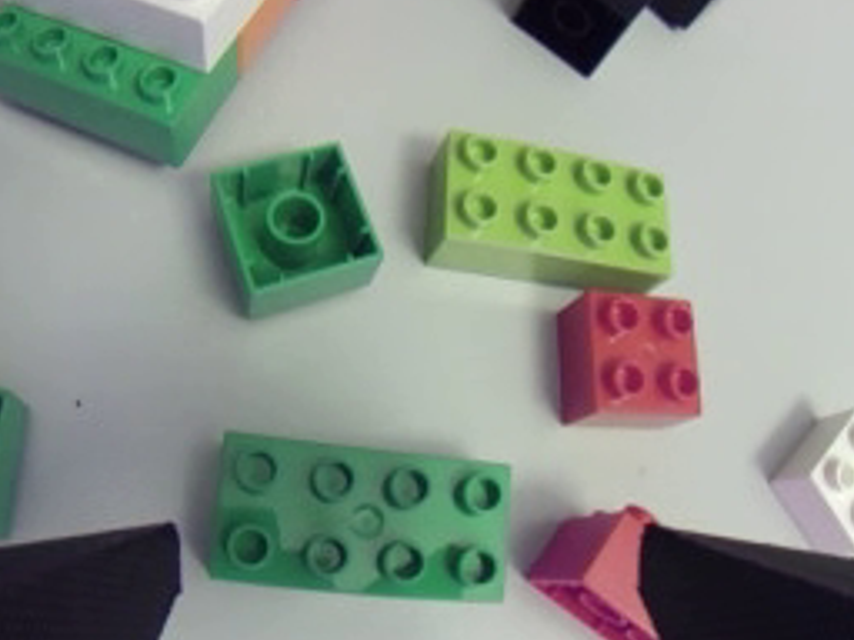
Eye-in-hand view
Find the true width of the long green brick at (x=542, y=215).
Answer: 3.4 centimetres
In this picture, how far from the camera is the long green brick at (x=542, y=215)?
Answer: 18.6 centimetres
